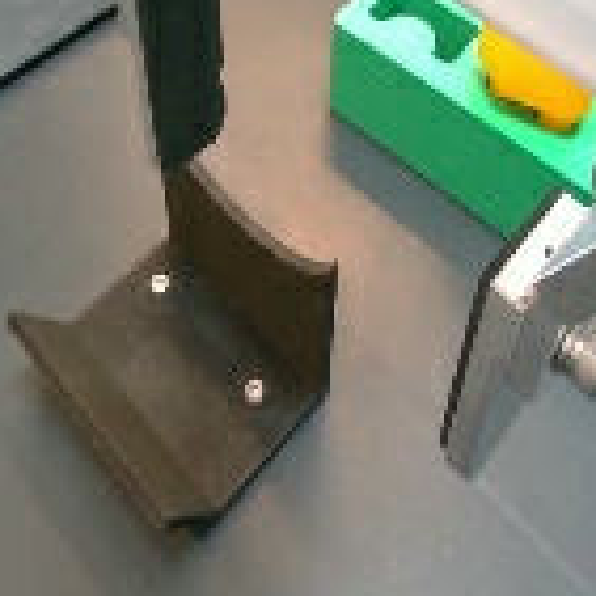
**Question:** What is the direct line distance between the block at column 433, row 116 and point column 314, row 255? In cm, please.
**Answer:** The distance is about 9.3 cm.

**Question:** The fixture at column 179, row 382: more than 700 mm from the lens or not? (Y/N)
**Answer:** N

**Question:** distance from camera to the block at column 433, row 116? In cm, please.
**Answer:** Depth: 40.0 cm.

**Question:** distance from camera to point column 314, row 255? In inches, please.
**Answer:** 15.4 in, roughly.

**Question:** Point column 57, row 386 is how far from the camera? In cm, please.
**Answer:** Looks like 29.9 cm.

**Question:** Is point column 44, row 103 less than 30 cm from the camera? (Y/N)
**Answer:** N

